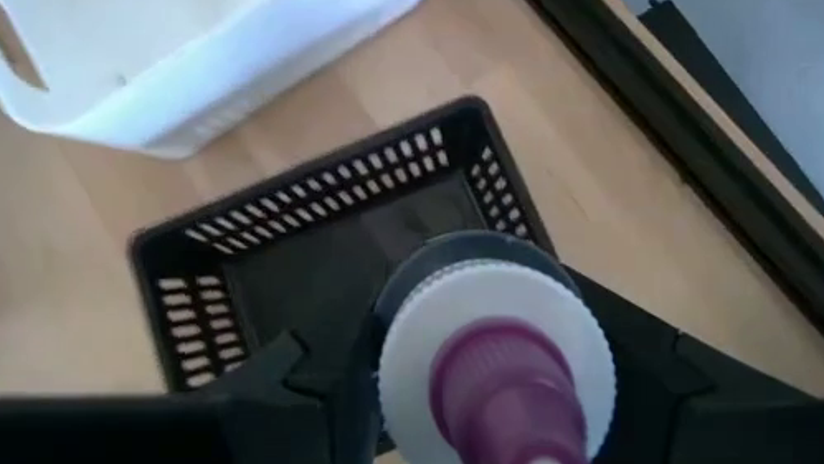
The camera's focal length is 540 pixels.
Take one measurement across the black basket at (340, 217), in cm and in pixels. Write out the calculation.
Actual size ≈ 15.3 cm
Edges: (149, 312), (515, 171)
Size in pixels = √((515 - 149)² + (312 - 171)²) = 392 px
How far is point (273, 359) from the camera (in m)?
0.066
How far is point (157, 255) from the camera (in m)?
0.218
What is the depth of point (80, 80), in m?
0.253
